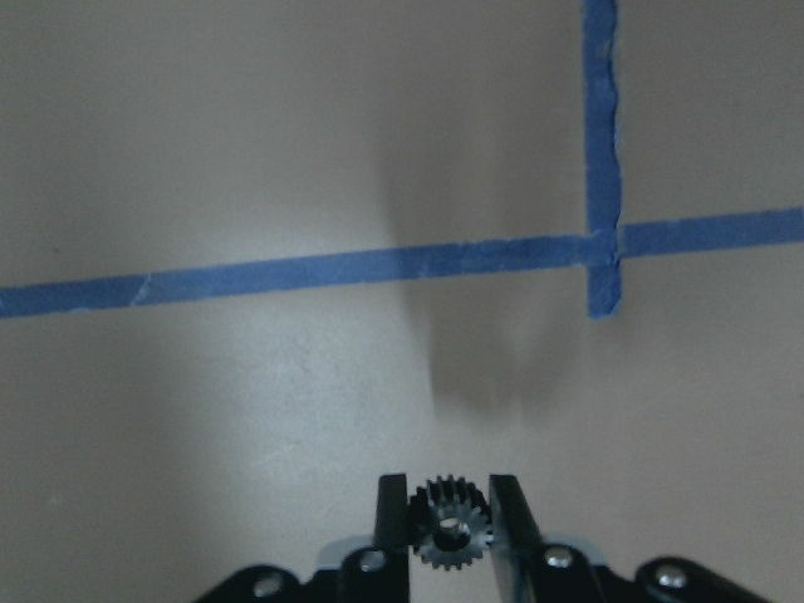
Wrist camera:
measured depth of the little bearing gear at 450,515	13.9 centimetres
